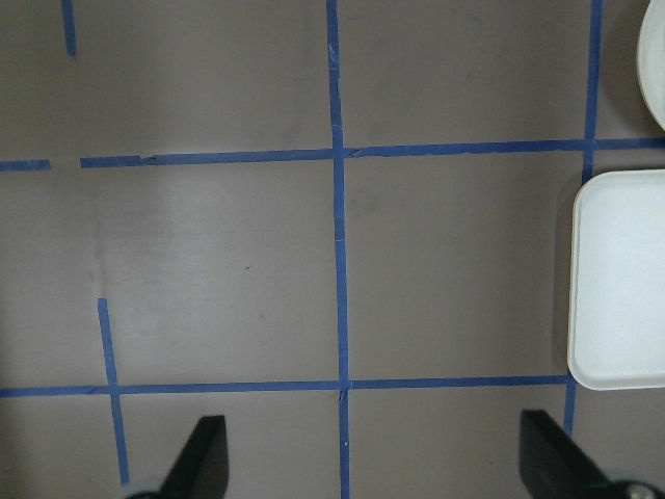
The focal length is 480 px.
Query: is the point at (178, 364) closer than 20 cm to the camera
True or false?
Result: False
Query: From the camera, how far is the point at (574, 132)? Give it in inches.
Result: 17.9 in
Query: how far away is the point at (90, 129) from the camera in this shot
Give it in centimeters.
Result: 46.3 cm
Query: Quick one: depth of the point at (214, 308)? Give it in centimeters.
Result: 49.7 cm
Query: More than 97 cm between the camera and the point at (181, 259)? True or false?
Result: False
